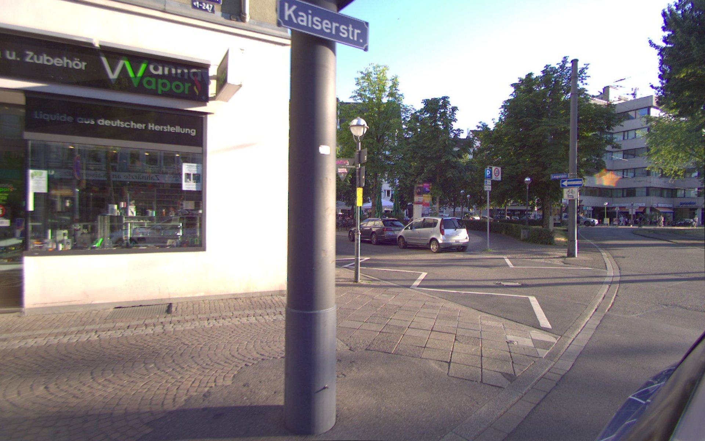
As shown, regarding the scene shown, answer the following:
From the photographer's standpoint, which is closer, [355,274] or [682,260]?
[355,274]

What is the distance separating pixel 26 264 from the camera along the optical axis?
4.99m

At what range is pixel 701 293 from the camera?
7209 mm

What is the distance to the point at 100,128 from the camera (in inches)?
212

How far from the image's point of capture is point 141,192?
35.8ft

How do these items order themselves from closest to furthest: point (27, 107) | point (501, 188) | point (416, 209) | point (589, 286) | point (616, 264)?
point (27, 107) → point (589, 286) → point (616, 264) → point (501, 188) → point (416, 209)

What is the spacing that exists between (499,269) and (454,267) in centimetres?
130

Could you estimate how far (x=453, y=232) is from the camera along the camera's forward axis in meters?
15.4

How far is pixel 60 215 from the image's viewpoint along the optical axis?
382 inches

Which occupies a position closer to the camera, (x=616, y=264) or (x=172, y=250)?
(x=172, y=250)

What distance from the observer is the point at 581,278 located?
9.22 m

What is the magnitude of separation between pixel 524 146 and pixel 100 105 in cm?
2712

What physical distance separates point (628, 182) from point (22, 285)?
95.7 meters

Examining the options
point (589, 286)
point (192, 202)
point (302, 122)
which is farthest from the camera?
point (589, 286)

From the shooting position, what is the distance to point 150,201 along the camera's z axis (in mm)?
10988

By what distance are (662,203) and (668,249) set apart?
7548 cm

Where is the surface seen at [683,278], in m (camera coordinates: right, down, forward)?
(8.33, 1.48, 9.04)

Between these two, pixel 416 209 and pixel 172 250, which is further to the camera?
pixel 416 209

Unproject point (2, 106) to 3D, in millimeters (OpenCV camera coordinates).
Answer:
(-5250, -1613, 5536)

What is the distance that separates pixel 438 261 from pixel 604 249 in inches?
371

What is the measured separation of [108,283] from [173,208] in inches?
57.7

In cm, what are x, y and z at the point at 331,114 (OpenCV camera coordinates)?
(-11, -70, 260)

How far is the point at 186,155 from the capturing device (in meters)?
6.64
